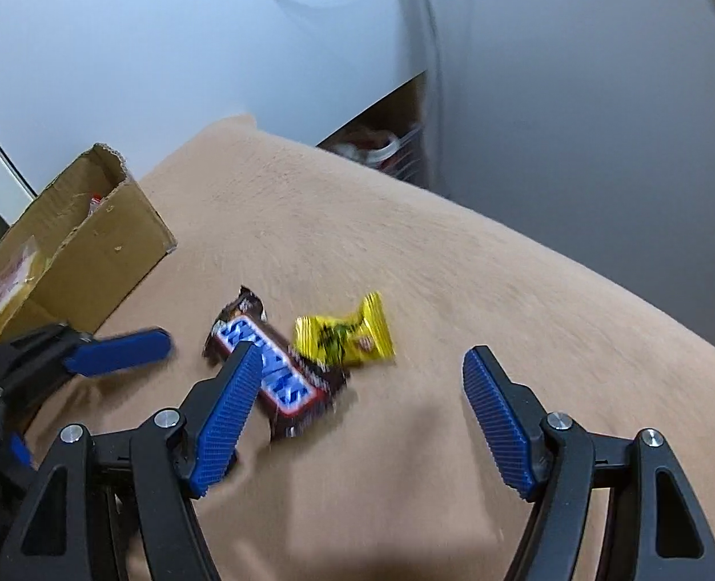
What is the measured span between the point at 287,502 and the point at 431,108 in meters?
0.69

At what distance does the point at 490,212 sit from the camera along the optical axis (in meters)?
0.72

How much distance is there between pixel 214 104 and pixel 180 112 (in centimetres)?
4.3

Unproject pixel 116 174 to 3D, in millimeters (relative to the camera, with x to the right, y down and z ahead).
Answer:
(-221, -101, 254)

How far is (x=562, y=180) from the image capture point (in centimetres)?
51.8

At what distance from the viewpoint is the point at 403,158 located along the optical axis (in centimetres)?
69.8

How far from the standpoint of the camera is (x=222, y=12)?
0.28 metres

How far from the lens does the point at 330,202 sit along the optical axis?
8.09 inches

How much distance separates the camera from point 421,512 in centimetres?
11.0

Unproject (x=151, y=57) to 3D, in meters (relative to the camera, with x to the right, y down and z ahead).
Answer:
(-0.213, -0.231, 0.254)

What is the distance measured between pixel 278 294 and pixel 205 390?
94 mm

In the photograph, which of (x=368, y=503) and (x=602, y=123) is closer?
(x=368, y=503)

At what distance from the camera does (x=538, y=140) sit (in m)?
0.50

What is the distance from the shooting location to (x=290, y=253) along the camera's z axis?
191 millimetres

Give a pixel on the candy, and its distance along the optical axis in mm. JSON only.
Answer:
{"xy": [343, 336], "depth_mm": 145}

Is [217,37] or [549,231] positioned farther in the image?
[549,231]

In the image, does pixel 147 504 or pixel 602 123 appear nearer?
pixel 147 504

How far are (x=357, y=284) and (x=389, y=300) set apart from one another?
0.061 feet
